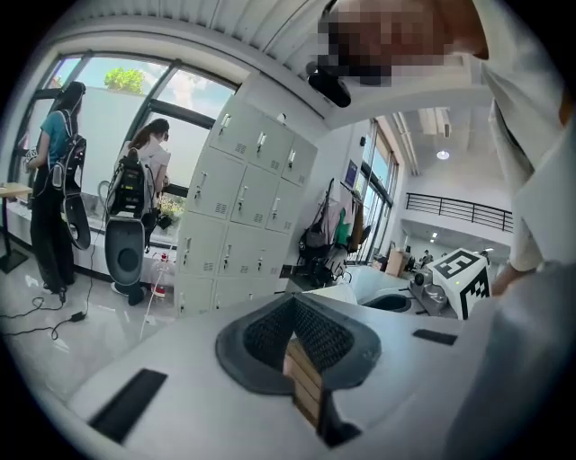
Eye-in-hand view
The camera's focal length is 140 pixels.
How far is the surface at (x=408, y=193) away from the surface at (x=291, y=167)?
23.4 ft
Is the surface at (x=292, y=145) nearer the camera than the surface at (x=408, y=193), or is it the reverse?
the surface at (x=292, y=145)
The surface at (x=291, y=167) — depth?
3.7 ft
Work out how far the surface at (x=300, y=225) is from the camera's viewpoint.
6.2 ft
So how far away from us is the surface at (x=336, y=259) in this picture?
7.0 ft
